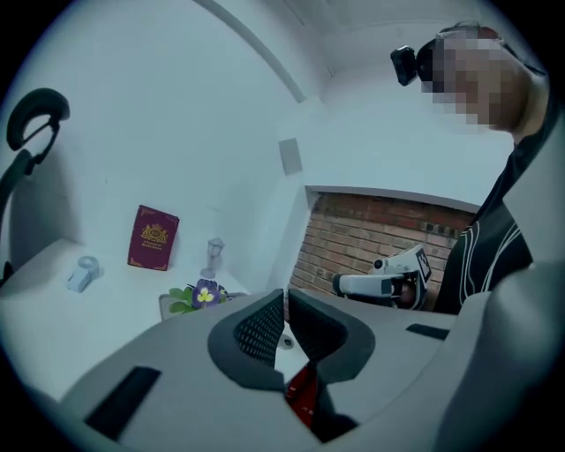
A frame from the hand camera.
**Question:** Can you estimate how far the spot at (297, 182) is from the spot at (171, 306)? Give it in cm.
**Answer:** About 81.6 cm.

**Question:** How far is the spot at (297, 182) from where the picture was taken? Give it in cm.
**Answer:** 81.5 cm or so.

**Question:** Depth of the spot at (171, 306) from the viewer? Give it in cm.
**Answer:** Its depth is about 17.4 cm.

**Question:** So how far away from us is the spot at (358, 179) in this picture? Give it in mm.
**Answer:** That's 630 mm.

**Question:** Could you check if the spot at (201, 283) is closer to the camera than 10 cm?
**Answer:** no

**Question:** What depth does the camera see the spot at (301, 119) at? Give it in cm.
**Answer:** Its depth is about 81.9 cm.

